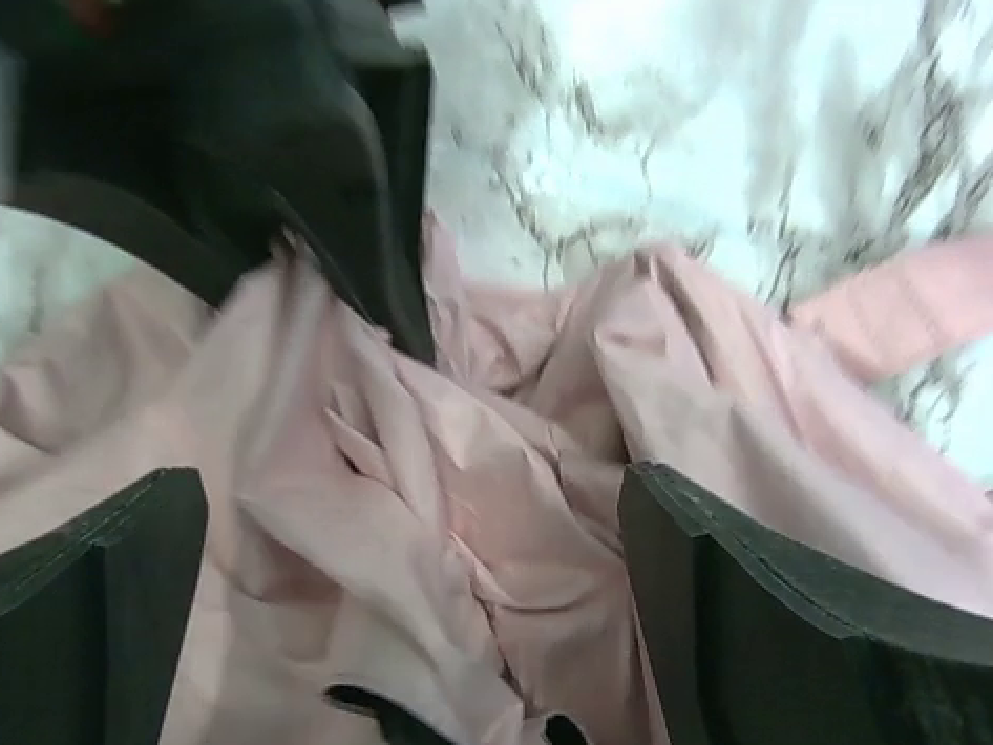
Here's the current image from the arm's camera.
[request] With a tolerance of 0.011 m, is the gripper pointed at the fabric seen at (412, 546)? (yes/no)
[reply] no
